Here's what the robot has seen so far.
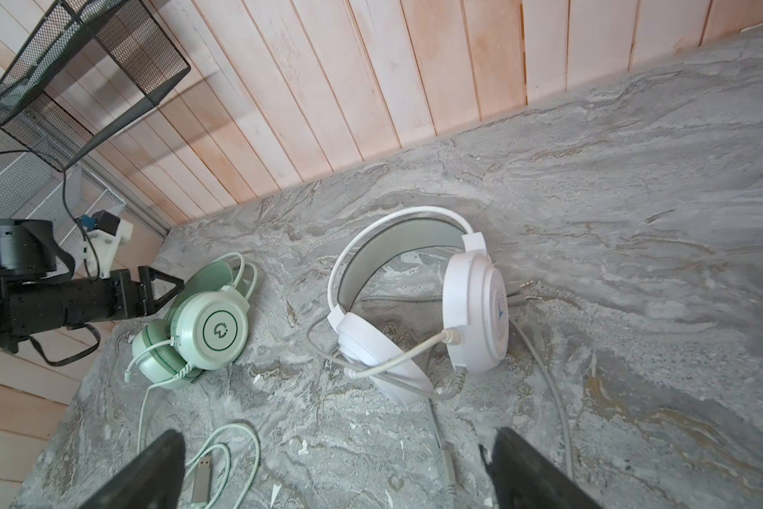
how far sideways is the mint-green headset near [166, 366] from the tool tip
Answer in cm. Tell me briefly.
It's 23.2 centimeters to the left.
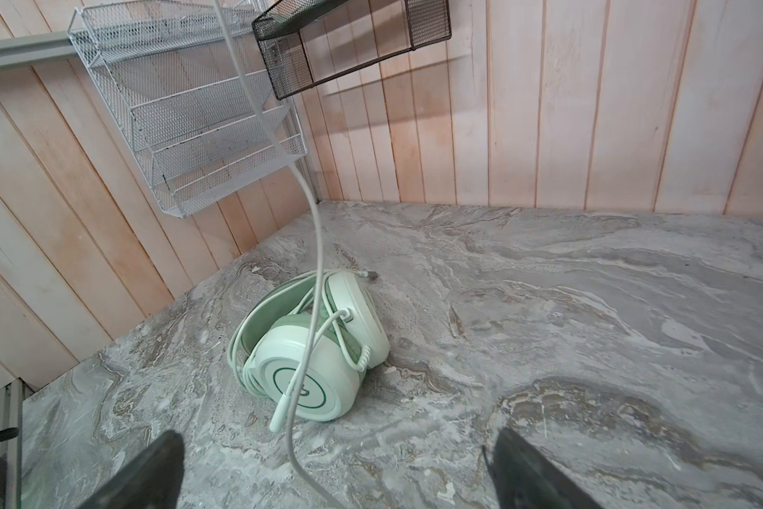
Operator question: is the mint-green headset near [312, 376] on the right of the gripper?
no
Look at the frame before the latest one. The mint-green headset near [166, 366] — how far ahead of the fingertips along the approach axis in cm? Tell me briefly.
Close to 27.5 centimeters.
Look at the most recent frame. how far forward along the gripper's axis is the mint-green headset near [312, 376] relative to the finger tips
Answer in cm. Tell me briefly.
About 13.4 centimeters.
